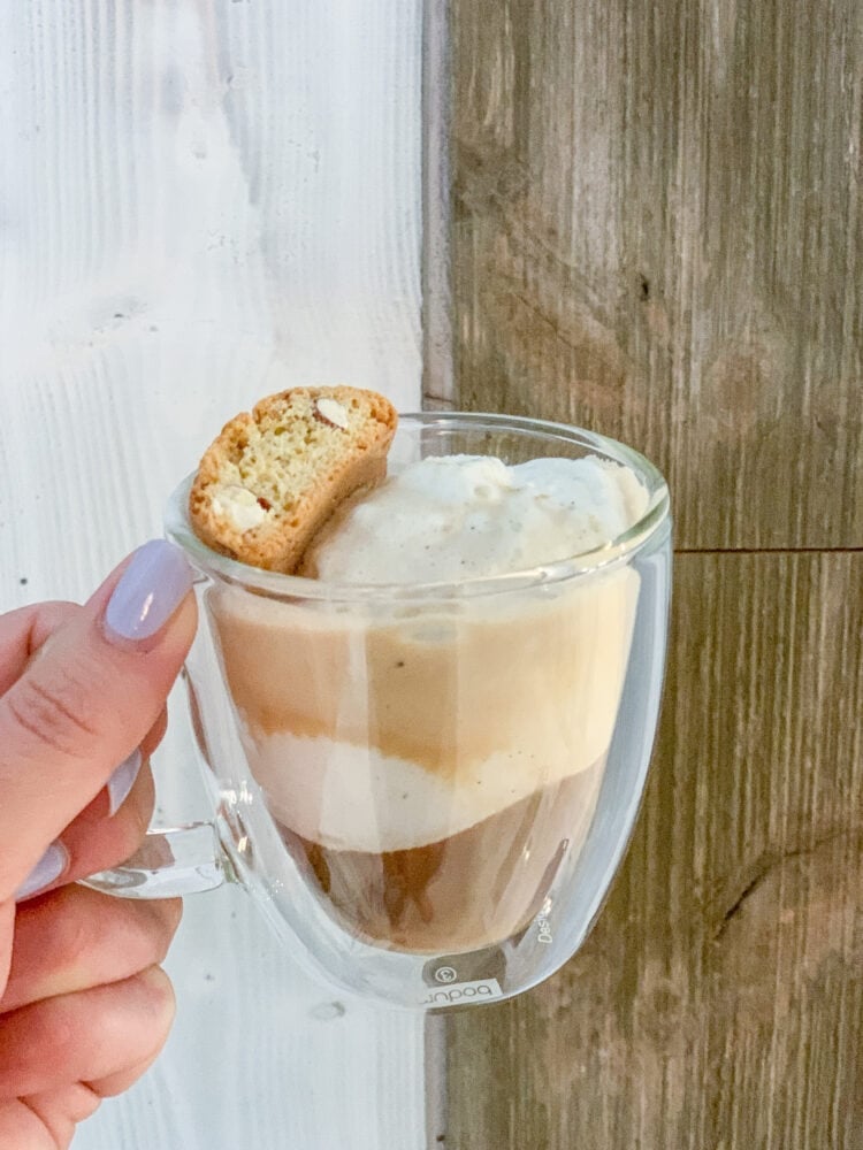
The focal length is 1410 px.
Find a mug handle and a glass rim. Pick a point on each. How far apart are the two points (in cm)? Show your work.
Mug handle: pixel (169, 865), depth: about 27.1 cm
Glass rim: pixel (444, 588), depth: about 21.0 cm
Difference across the image: about 7.5 cm
Depth difference = 27.1 - 21.0 = 6.1 cm
Straight-line distance = sqrt(difference across the image^2 + depth difference^2) = sqrt(7.5^2 + 6.1^2) = 9.7 cm
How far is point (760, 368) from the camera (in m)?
0.302
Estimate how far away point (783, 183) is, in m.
0.292
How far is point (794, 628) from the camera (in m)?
0.319
